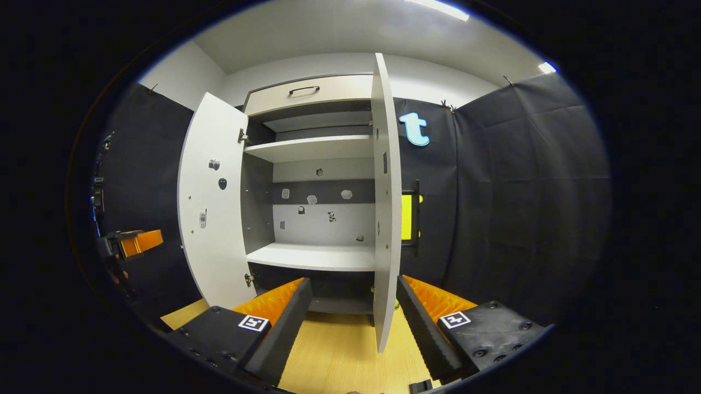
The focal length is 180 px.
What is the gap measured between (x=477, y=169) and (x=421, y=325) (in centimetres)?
115.2

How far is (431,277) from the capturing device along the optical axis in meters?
1.012

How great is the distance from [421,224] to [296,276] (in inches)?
30.99

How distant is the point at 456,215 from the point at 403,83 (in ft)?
3.993

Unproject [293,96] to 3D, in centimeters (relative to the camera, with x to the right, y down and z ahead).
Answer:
(-22.6, -45.9, 53.7)

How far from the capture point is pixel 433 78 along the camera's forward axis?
1080mm

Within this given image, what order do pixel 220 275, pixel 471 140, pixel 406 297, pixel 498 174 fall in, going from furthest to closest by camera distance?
pixel 471 140 → pixel 498 174 → pixel 220 275 → pixel 406 297

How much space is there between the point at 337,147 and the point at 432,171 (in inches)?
27.20

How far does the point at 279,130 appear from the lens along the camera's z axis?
2.545ft

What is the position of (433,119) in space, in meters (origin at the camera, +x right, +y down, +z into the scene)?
(0.590, -0.671, 1.043)

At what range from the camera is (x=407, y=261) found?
1004mm

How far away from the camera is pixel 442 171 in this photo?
102.6 cm

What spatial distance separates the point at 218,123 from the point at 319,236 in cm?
68.3

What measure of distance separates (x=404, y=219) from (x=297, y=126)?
2.702ft

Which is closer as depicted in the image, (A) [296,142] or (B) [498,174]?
(A) [296,142]

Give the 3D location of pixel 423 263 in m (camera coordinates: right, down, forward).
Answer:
(0.462, 0.458, 1.010)

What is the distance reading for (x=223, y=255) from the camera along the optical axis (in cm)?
43.1

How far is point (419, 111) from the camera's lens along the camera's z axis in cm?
103.9

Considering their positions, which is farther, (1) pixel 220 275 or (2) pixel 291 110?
(2) pixel 291 110

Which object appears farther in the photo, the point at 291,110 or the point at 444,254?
the point at 444,254

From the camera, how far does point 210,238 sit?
1.326 ft

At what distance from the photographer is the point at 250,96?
543 millimetres

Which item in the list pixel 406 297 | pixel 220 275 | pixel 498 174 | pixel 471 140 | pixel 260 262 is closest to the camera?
pixel 406 297
